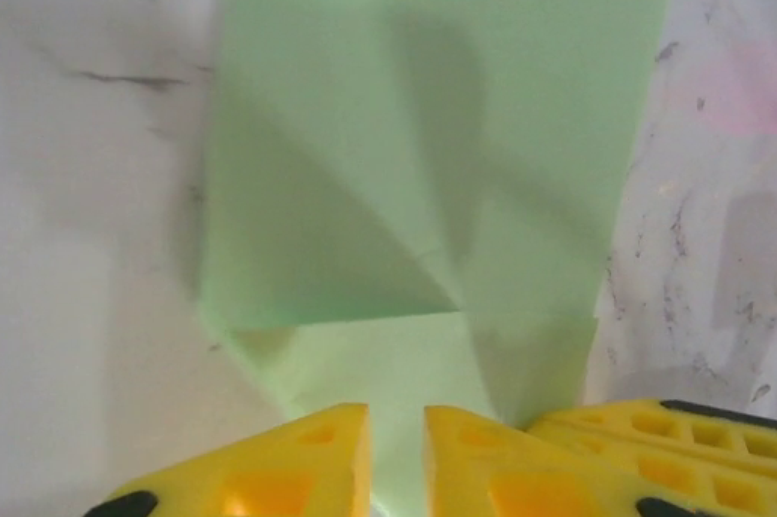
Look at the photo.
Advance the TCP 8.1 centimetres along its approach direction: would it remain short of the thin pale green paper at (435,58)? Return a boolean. False
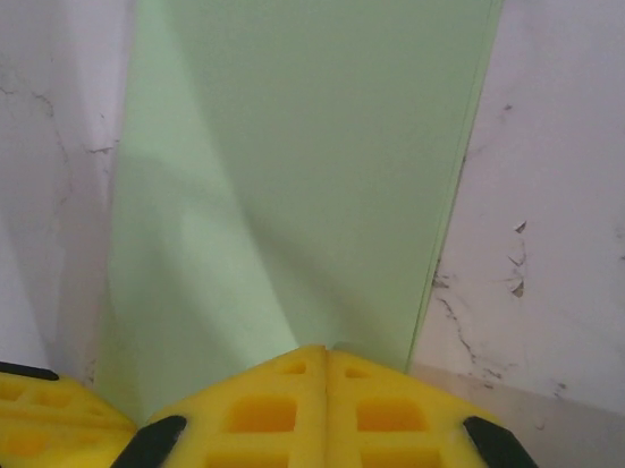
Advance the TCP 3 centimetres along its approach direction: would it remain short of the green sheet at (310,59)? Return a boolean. False
